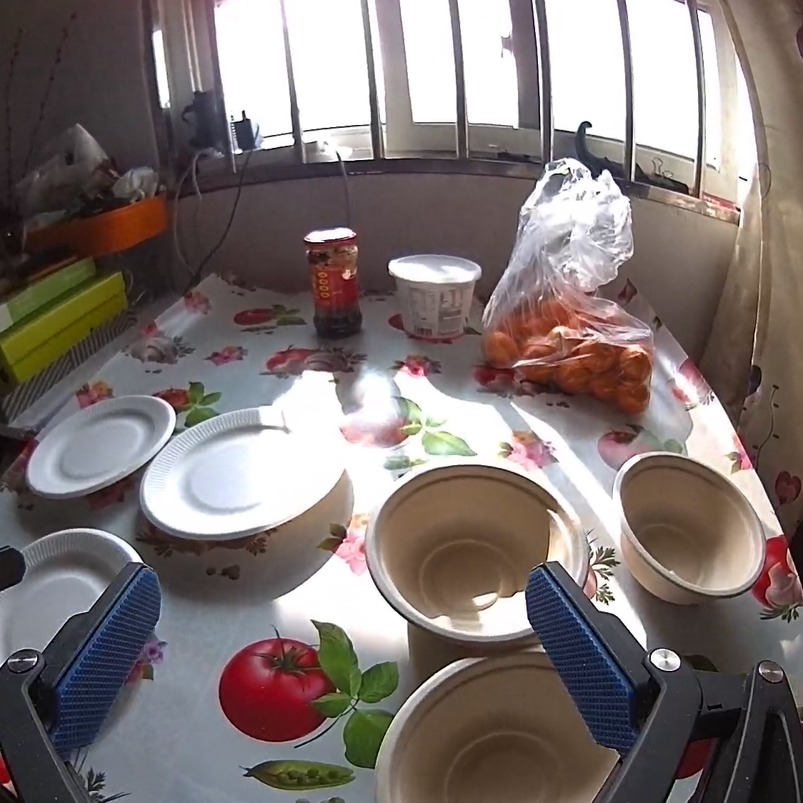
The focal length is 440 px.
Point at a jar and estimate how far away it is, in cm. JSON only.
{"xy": [331, 251], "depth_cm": 50.1}
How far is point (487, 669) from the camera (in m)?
0.183
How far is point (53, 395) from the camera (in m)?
0.551
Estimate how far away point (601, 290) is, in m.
0.589
